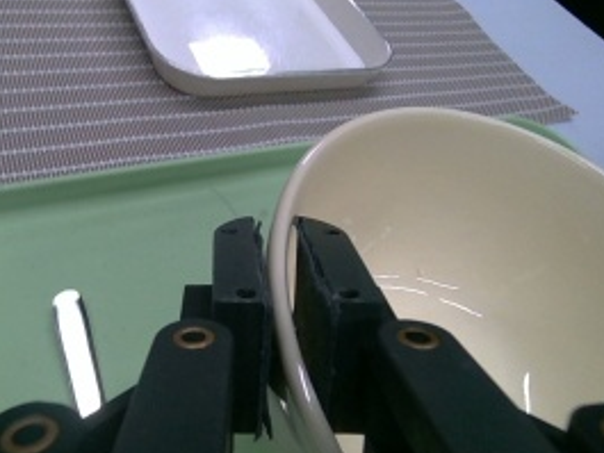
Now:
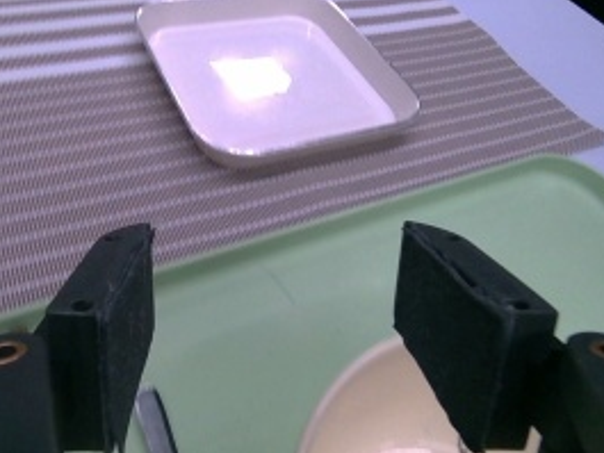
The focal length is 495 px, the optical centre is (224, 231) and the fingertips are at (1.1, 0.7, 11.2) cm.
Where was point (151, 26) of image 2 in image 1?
out of view
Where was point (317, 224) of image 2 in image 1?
[275, 150]
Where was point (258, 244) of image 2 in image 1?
[209, 163]
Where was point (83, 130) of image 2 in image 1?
[34, 41]
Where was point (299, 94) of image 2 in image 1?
[269, 34]
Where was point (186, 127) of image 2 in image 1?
[146, 51]
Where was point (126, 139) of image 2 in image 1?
[81, 56]
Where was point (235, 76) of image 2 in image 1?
[205, 12]
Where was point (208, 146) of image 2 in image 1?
[166, 65]
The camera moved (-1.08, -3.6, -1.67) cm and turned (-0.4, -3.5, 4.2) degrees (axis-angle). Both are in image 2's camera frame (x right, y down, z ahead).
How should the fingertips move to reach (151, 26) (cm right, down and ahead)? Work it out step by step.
Same point in image 1: out of view, so can't triangulate
Depth by eye ≈ 33.0 cm
Right of the camera = (x - centre x) · depth / focal length = (151 - 224) · 33.0 / 495 = -4.9 cm
Down from the camera = (y - centre y) · depth / focal length = (26 - 231) · 33.0 / 495 = -13.7 cm
From the fingertips = (right, down, depth) - fingertips = (-4.9, -13.7, 33.0) - (1.1, 0.7, 11.2) = (-6.0, -14.4, 21.8) cm
Between the fingers? no
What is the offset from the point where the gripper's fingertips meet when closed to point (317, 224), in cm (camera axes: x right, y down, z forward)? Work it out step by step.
Same point in image 1: (275, 150)
Lens distortion: small
Without the rotation = (275, 150) rotated by (0.4, 3.5, -4.2) degrees = (300, 141)
Parallax in y = 141 - 224 = -83 px
Pixels from centre = 141 - 231 = -90 px
Depth = (focal length · move down - pixels from centre · move ahead) / parallax = (495 · (-3.6) - (-90) · (-1.67)) / (-83) = (-1782 - 150.3) / (-83) = -1932.3 / (-83) = 23.3 cm
Right of the camera = (x - centre x) · depth / focal length = (317 - 224) · 23.3 / 495 = 4.4 cm
Down from the camera = (y - centre y) · depth / focal length = (224 - 231) · 23.3 / 495 = -0.3 cm
From the fingertips = (right, down, depth) - fingertips = (4.4, -0.3, 23.3) - (1.1, 0.7, 11.2) = (3.3, -1.0, 12.1) cm
Between the fingers? no
